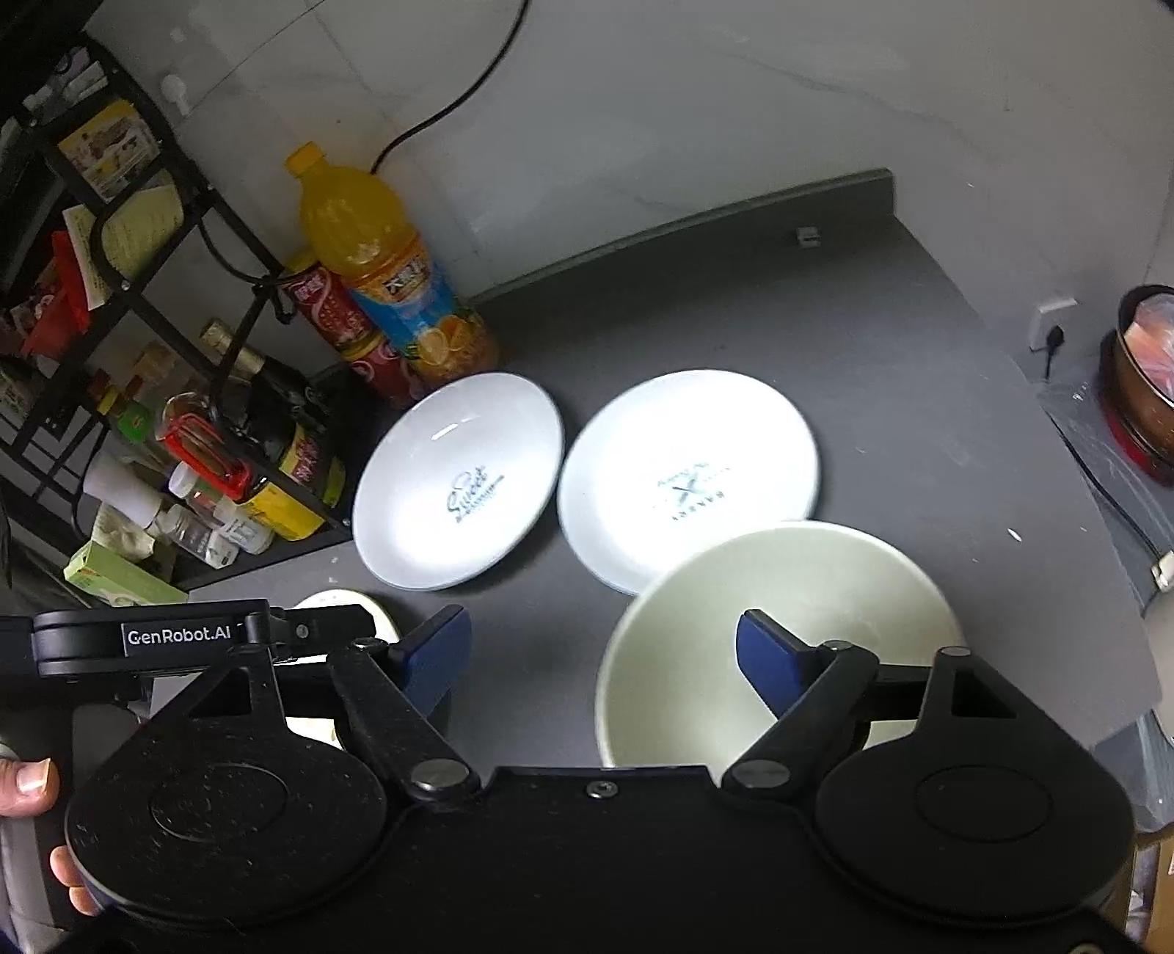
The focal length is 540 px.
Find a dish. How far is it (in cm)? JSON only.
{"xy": [690, 461], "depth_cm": 37.7}
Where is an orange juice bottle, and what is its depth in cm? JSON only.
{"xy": [356, 227], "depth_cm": 35.2}
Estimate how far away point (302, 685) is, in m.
0.078
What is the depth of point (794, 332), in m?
0.410
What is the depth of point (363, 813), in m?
0.046
